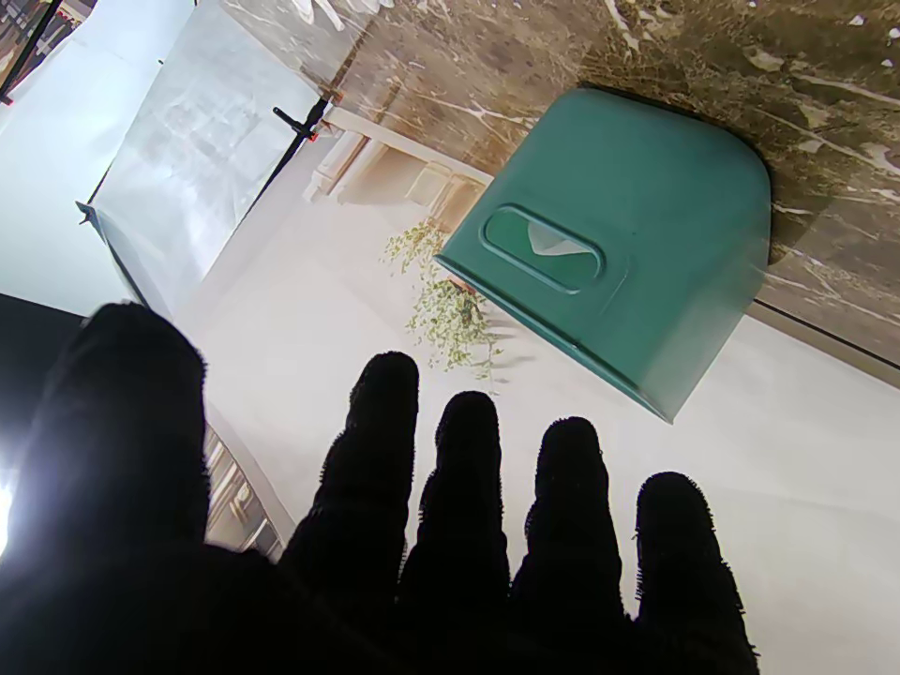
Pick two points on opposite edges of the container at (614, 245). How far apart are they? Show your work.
Actual size ≈ 14.6 cm
Edge pixels: (550, 343), (703, 123)
Size in the image = √((703 - 550)² + (343 - 123)²) = 268 px
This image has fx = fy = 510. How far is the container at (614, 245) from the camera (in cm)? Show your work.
Distance = focal length × actual size / size in the image = 510 × 14.6 / 268 = 27.8 cm
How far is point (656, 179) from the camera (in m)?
0.279
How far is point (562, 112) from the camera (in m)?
0.324
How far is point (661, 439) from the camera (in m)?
0.584
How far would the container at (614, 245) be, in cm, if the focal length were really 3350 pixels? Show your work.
Distance = focal length × actual size / size in the image = 3350 × 14.6 / 268 = 182.5 cm
